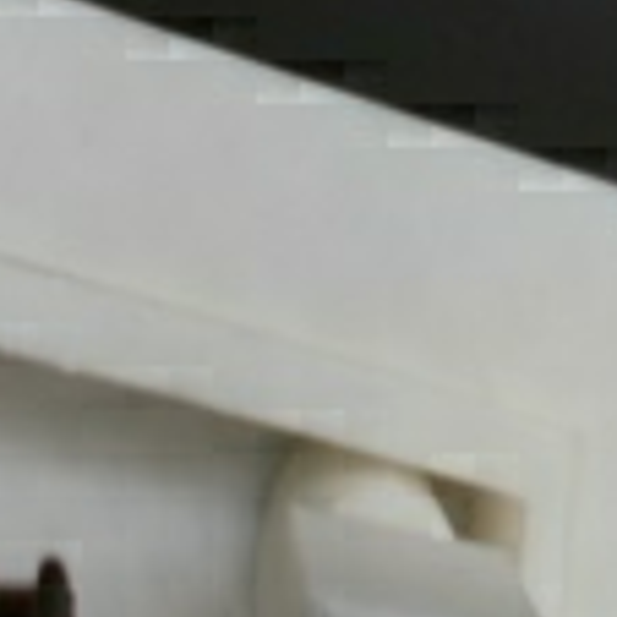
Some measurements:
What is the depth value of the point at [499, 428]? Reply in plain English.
12.0 cm.
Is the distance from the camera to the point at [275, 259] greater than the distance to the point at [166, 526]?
no
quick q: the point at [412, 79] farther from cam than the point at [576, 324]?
yes
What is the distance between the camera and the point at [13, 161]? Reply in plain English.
About 11.1 cm.
